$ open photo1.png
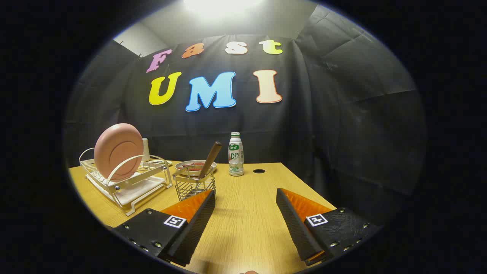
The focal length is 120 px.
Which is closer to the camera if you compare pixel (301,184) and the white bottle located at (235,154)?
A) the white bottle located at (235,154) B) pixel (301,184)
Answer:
B)
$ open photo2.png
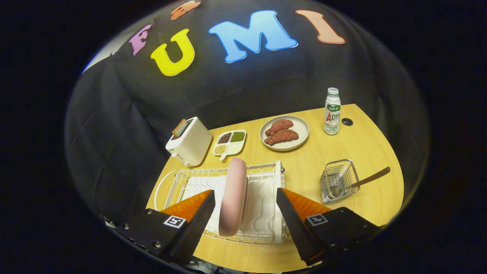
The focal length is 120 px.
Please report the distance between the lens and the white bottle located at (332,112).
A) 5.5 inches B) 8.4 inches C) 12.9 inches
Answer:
C)
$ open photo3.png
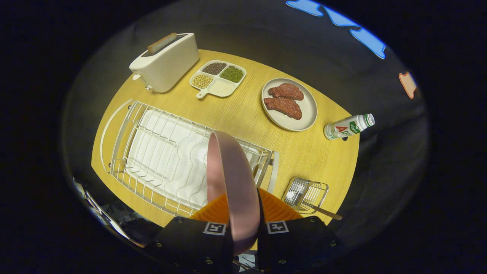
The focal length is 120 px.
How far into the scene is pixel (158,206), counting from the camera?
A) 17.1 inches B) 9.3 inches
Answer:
B)
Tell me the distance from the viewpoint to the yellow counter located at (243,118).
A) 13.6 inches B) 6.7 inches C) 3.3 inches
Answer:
A)
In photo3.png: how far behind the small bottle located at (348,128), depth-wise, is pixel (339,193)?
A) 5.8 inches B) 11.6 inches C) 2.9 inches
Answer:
C)
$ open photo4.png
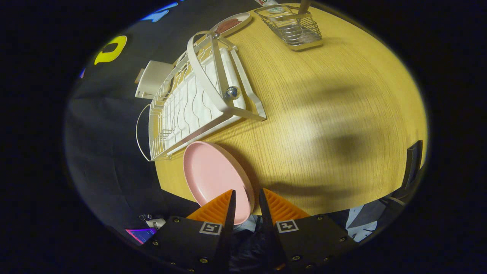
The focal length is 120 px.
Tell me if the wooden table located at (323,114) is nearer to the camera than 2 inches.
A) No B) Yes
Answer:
A)
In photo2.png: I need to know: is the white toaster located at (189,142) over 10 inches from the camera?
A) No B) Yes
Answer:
B)
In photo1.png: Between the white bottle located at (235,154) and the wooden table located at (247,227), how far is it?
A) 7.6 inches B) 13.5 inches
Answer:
B)
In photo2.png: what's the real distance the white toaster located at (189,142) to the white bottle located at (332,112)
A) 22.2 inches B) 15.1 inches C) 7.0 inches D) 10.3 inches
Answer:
A)
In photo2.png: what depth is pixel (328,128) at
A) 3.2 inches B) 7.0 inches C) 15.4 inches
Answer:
C)
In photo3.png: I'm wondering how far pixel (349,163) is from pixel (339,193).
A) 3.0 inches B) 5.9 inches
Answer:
B)
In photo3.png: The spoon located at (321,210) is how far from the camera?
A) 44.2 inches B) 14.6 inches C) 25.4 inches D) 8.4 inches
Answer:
D)
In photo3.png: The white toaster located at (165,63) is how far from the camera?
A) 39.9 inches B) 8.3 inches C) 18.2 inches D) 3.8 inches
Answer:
B)
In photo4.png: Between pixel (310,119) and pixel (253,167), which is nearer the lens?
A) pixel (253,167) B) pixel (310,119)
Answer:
B)
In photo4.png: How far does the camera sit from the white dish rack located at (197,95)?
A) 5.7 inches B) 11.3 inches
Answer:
B)
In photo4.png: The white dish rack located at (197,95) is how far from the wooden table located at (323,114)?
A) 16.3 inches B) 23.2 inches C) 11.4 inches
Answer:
C)
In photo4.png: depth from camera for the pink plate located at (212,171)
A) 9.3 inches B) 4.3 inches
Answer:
A)
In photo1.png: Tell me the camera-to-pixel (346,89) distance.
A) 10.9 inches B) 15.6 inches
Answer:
B)
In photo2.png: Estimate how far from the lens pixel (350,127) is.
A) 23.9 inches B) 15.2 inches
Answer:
B)
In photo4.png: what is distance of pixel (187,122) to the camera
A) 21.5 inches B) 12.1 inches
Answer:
B)
